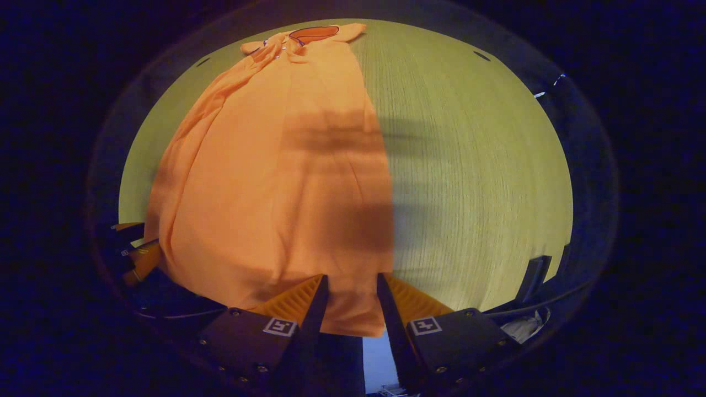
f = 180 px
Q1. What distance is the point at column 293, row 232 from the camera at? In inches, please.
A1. ~5.3 inches

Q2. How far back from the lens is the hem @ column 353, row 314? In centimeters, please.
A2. ~12.7 centimeters

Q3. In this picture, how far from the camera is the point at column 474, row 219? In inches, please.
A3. ~5.3 inches

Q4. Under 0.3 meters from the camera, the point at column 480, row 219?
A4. yes

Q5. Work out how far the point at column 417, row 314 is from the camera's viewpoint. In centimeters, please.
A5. ~7.9 centimeters

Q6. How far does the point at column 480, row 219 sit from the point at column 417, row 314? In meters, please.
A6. ~0.112 meters

